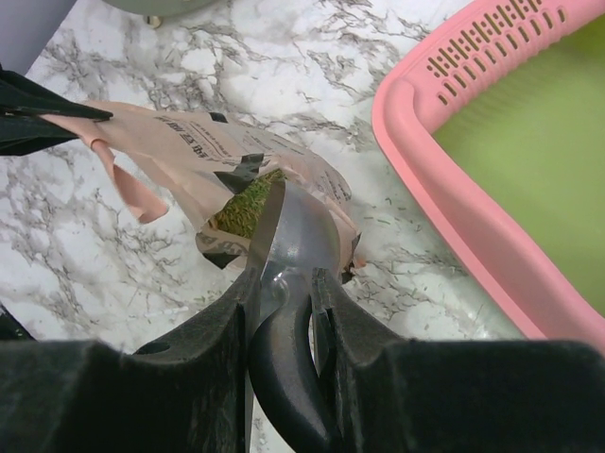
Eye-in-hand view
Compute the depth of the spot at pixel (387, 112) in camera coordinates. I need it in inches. 14.1 inches
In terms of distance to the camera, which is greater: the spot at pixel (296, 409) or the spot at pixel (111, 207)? The spot at pixel (111, 207)
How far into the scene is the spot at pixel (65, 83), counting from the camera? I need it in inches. 22.6 inches
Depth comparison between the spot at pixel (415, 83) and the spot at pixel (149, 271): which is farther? The spot at pixel (149, 271)
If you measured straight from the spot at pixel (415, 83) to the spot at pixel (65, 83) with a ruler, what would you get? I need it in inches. 21.0 inches
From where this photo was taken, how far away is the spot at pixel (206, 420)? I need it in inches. 2.4 inches
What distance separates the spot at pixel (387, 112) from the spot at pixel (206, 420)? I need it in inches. 13.6 inches
